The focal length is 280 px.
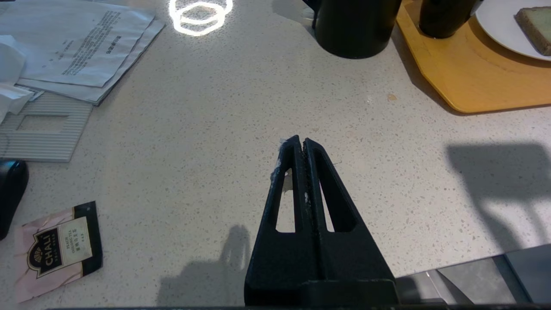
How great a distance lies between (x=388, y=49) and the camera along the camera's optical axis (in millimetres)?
481

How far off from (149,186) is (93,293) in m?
0.13

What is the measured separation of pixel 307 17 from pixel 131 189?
1.406 feet

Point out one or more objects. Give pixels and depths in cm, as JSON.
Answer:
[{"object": "black kettle", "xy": [355, 26], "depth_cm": 42.2}, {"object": "tea sachet", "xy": [58, 248], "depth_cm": 32.6}]

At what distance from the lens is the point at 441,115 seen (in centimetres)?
41.3

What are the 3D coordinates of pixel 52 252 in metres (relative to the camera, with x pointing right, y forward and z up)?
(-0.262, 0.324, -0.109)

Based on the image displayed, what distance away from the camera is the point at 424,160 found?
377mm

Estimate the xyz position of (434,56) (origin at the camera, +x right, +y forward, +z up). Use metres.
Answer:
(0.267, 0.466, 0.173)

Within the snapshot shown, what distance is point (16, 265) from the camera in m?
0.32

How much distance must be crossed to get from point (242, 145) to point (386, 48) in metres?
0.31

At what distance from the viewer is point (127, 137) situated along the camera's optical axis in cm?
40.0

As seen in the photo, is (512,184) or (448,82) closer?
(512,184)

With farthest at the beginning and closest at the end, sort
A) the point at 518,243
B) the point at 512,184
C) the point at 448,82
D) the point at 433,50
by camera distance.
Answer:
the point at 433,50
the point at 448,82
the point at 512,184
the point at 518,243

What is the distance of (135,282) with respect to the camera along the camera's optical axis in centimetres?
31.0

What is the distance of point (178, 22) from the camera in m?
0.52

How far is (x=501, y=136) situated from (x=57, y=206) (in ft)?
1.99

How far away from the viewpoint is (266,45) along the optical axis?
0.49 meters

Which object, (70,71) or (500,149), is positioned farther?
(70,71)
